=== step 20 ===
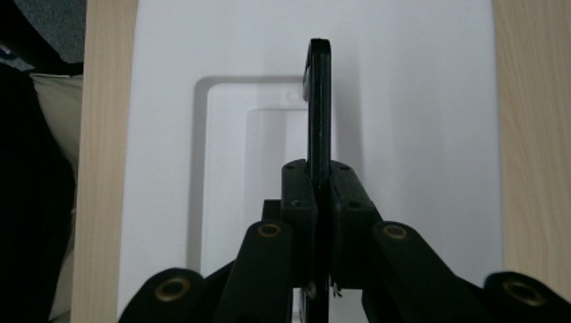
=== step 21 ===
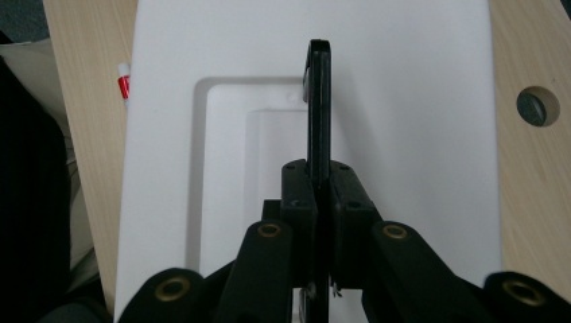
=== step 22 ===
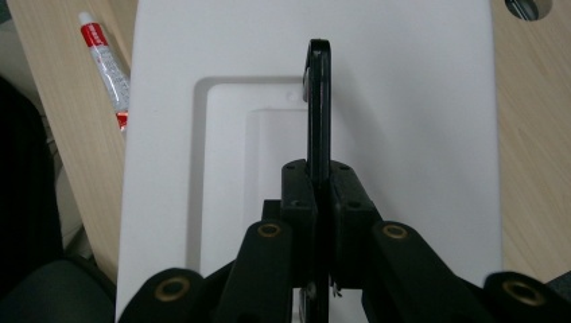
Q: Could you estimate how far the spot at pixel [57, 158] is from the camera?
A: 15.5 inches
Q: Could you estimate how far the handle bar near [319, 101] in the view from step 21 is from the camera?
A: 3.3 inches
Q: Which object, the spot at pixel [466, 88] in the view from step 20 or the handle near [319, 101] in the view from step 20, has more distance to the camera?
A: The spot at pixel [466, 88] in the view from step 20
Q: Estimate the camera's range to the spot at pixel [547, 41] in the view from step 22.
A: 12.0 inches
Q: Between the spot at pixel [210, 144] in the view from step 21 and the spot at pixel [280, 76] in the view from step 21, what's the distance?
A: 1.6 inches
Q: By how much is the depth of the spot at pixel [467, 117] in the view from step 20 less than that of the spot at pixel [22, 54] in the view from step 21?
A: 11.5 inches
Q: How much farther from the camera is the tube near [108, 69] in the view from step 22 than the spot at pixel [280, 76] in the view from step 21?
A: 6.7 inches
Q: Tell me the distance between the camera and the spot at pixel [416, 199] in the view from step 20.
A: 4.6 inches
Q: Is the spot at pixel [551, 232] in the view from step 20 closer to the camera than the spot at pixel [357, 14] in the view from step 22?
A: No
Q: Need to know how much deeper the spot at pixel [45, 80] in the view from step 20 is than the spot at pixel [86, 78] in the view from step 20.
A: 3.3 inches
